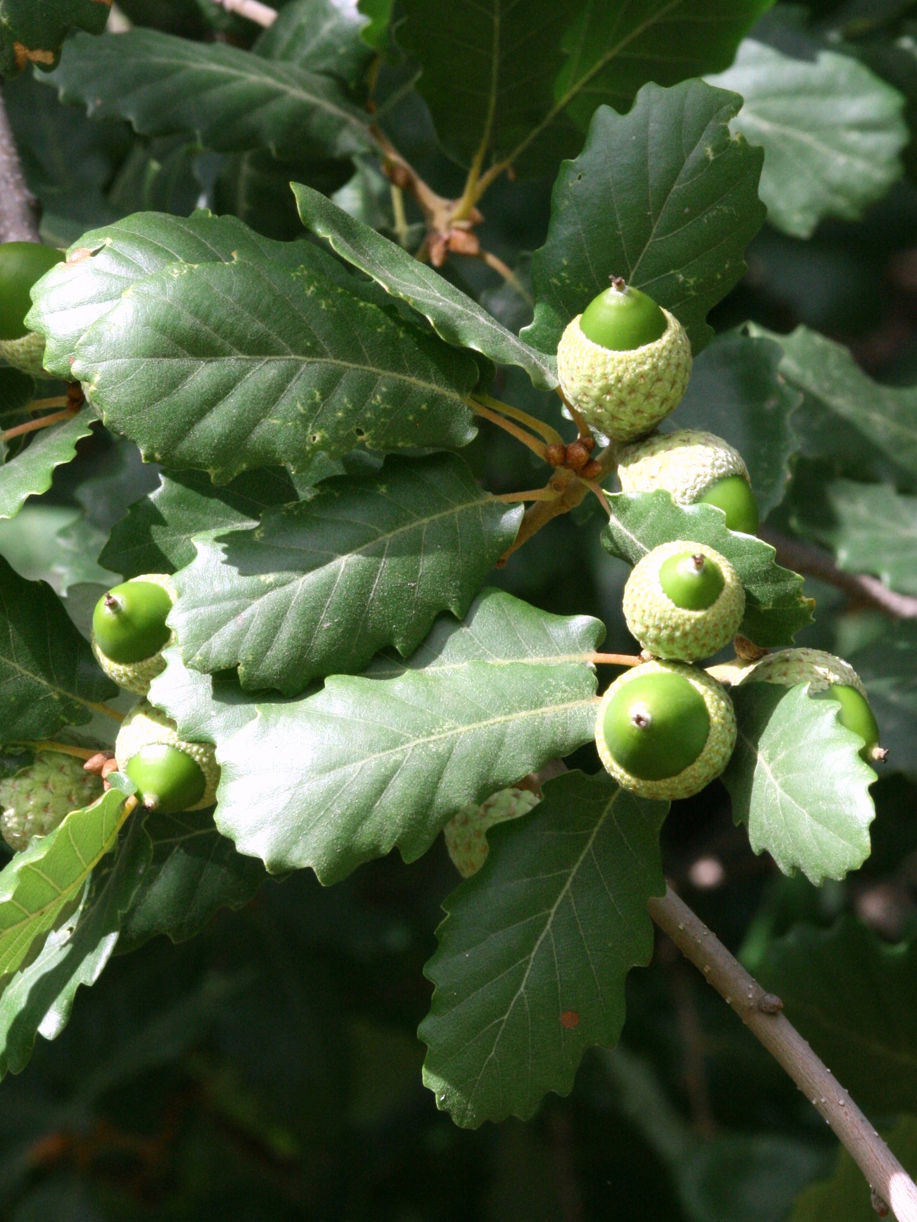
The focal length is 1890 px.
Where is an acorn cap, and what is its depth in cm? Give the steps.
Position in the image: (707, 752)
Edges: (631, 792), (714, 679)
Size in the image = √((714 - 631)² + (792 - 679)²) = 140 px
True size ≈ 1.8 cm
Depth = focal length · true size / size in the image = 1890 · 1.8 / 140 = 24.3 cm
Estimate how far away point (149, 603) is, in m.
0.262
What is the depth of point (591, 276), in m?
0.270
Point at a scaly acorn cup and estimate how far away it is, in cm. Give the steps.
Position in the image: (624, 362)
Edges: (619, 276), (624, 440)
Size in the image = √((624 - 619)² + (440 - 276)²) = 164 px
True size ≈ 2.2 cm
Depth = focal length · true size / size in the image = 1890 · 2.2 / 164 = 25.4 cm
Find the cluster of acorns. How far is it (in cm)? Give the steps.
Position in the image: (679, 575)
Edges: (617, 278), (719, 773)
Size in the image = √((719 - 617)² + (773 - 278)²) = 505 px
True size ≈ 6.7 cm
Depth = focal length · true size / size in the image = 1890 · 6.7 / 505 = 25.1 cm
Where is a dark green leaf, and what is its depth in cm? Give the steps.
Position in the image: (406, 741)
Edges: (219, 825), (600, 634)
Size in the image = √((600 - 219)² + (825 - 634)²) = 426 px
True size ≈ 5.5 cm
Depth = focal length · true size / size in the image = 1890 · 5.5 / 426 = 24.4 cm
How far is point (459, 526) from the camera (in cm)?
26.1
